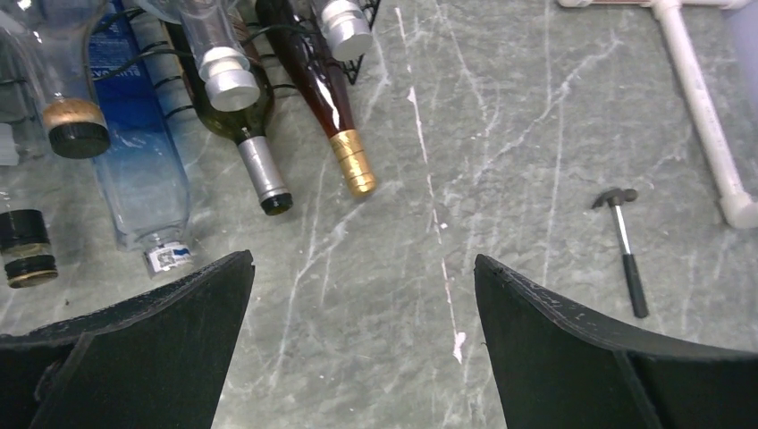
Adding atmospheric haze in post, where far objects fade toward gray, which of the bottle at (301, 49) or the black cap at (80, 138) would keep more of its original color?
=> The black cap
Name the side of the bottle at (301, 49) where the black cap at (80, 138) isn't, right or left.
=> Right
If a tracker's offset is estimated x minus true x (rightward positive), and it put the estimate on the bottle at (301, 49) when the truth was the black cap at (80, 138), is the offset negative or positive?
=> Positive
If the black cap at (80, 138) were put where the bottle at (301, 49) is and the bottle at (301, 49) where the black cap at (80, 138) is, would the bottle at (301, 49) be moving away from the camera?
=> No
